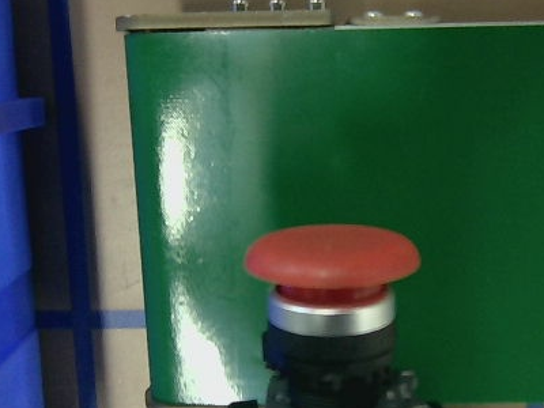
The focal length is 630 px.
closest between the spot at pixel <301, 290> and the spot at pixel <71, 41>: the spot at pixel <301, 290>
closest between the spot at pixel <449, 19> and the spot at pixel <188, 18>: the spot at pixel <188, 18>
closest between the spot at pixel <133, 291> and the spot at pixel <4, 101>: the spot at pixel <4, 101>
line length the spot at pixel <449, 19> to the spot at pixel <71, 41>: 0.180 m
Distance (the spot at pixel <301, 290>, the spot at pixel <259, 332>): 0.124 m
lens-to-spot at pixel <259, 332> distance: 0.258 m
